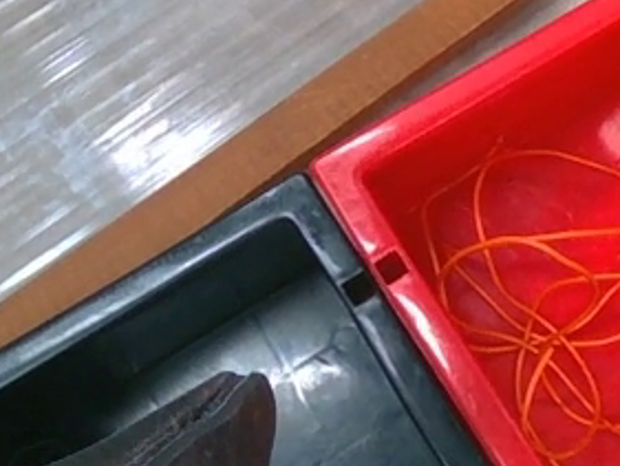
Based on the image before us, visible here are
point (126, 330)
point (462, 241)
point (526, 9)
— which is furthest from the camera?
point (526, 9)

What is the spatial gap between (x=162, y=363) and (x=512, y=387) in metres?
0.114

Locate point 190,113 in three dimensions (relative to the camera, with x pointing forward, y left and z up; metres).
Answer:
(0.351, 0.039, 0.042)

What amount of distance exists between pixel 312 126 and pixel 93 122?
80mm

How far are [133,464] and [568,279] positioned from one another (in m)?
0.230

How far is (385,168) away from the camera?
0.830 feet

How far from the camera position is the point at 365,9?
352 millimetres

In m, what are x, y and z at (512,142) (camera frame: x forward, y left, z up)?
(0.297, -0.064, 0.029)

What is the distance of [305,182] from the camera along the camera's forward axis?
251 millimetres

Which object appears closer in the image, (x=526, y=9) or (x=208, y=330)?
(x=208, y=330)

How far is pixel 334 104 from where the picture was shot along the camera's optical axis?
0.323 m

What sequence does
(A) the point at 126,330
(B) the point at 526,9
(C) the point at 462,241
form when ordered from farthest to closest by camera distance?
1. (B) the point at 526,9
2. (C) the point at 462,241
3. (A) the point at 126,330

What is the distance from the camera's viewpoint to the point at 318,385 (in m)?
0.320

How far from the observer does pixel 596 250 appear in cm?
31.3

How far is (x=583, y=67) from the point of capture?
26.4cm

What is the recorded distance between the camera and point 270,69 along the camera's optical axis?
1.152 ft

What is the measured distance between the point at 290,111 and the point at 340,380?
0.091 metres

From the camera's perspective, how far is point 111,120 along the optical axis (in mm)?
354

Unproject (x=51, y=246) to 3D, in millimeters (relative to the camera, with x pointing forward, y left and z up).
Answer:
(347, 83, -4)

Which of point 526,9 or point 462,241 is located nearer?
point 462,241

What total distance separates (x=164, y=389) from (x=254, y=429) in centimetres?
18.7

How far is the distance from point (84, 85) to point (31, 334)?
5.00 inches

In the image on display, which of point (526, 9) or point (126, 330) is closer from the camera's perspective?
point (126, 330)
